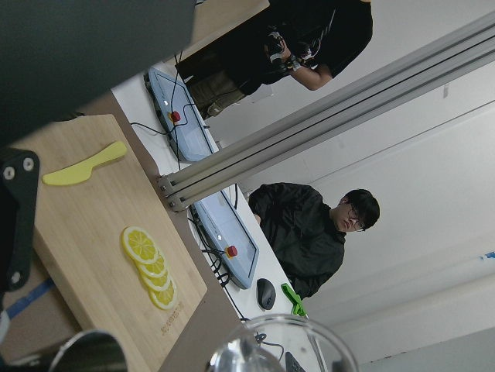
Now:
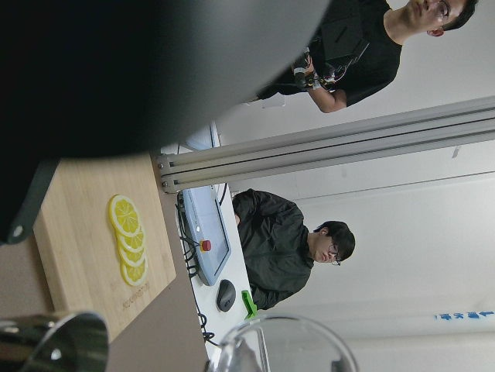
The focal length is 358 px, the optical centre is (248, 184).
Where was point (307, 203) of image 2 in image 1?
[322, 182]
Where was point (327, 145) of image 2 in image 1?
[316, 121]
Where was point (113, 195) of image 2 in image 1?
[123, 229]
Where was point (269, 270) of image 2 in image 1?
[303, 258]
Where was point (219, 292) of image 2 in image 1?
[258, 292]
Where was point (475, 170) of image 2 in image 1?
[480, 102]
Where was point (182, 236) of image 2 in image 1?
[205, 249]
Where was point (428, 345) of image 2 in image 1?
[481, 287]
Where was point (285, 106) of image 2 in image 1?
[274, 95]
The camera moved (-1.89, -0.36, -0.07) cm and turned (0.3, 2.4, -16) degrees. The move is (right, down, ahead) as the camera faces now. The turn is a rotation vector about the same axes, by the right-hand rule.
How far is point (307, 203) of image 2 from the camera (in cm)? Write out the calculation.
Match in image 1: (322, 182)
Lens distortion: small
With the camera's turn undone = (322, 182) rotated by (-0.3, -2.4, 16) degrees = (304, 202)
Disparity in x = 304 - 307 = -3 px, too small to triangulate
Estimated depth: about 261.2 cm
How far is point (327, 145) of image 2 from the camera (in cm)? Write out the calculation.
Match in image 1: (316, 121)
Lens distortion: small
With the camera's turn undone = (316, 121) rotated by (-0.3, -2.4, 16) degrees = (315, 142)
Disparity in x = 315 - 327 = -12 px
Pixels from centre = 315 - 248 = 67 px
Depth = (focal length * move right - pixels from centre * move ahead) / disparity = (358 * (-1.89) - 67 * (-0.07)) / (-12) = (-676.62 - (-4.69)) / (-12) = -671.93 / (-12) = 56.0 cm
